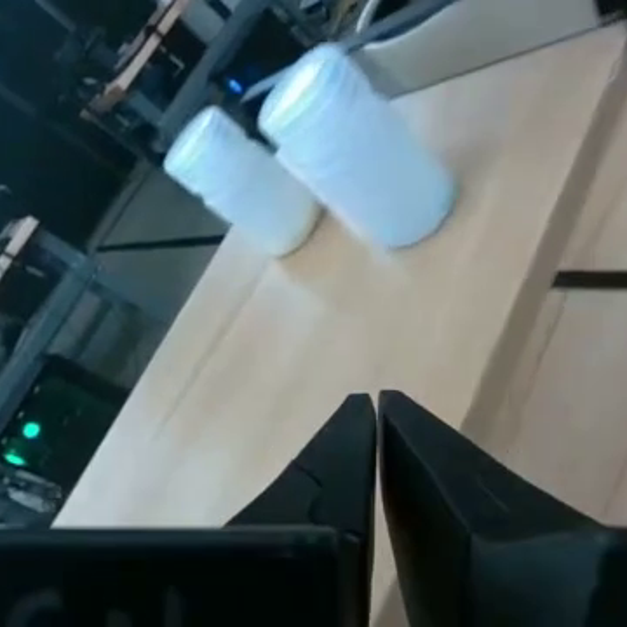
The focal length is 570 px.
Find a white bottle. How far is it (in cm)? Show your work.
Pixel: (377, 180)
Endpoints: (285, 77), (425, 234)
Size in the image = sqrt((425 - 285)^2 + (234 - 77)^2) = 210 px
Actual size ≈ 6.3 cm
Distance = focal length * actual size / size in the image = 570 * 6.3 / 210 = 17.1 cm
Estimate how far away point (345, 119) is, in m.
0.159
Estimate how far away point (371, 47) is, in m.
0.319
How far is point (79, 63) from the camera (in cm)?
271.8
